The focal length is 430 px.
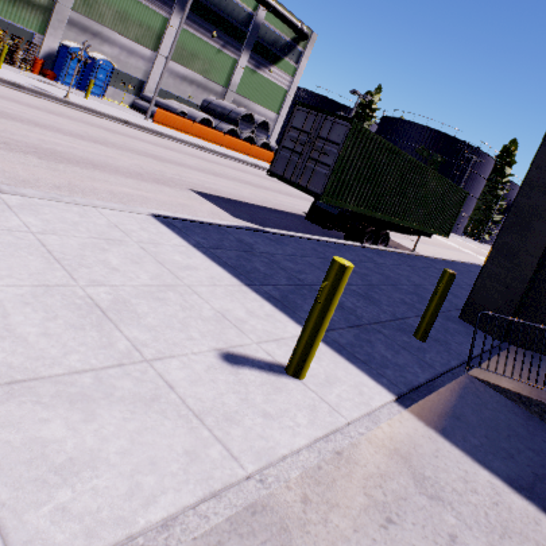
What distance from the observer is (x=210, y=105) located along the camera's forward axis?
1515 inches

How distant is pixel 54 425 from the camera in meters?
2.78

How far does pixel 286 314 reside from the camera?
5670 mm

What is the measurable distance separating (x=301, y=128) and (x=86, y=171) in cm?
576

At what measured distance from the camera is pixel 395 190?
47.3 feet

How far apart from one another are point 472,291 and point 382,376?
201 inches

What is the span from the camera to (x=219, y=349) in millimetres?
4235

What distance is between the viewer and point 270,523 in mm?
2715

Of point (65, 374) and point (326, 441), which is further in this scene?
point (326, 441)

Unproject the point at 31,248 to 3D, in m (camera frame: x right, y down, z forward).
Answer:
(-2.44, -0.30, 4.75)

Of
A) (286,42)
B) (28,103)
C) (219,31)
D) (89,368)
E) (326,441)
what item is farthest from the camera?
(286,42)

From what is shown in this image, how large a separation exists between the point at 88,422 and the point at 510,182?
83063mm

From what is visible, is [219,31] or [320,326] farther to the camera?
[219,31]

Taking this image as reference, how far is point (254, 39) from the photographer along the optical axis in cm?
4029

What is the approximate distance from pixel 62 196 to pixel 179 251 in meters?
1.96

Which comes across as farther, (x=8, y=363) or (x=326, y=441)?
(x=326, y=441)

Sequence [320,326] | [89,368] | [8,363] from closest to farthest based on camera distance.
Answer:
1. [8,363]
2. [89,368]
3. [320,326]

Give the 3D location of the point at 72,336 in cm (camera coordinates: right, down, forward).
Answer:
(-151, 45, 362)

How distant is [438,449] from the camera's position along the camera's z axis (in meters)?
4.09

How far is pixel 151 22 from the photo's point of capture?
3371 cm

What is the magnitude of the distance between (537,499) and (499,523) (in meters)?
0.79

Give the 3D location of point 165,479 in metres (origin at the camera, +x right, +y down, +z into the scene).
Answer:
(-0.58, 1.12, 2.70)

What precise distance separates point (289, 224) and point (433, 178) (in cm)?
656
